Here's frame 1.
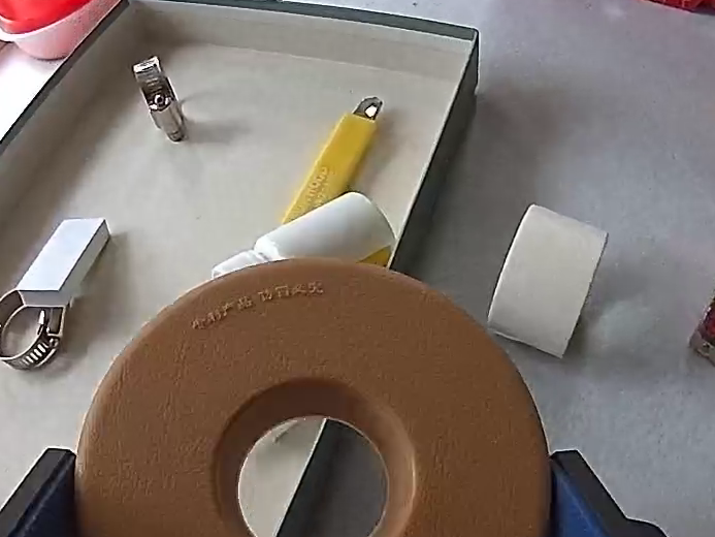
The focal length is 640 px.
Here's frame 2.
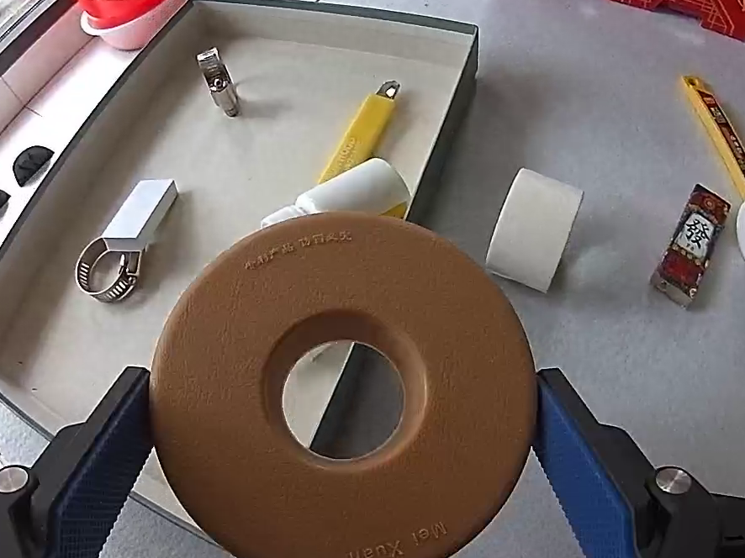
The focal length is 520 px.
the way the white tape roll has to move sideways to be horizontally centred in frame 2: left.
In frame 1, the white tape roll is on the right.
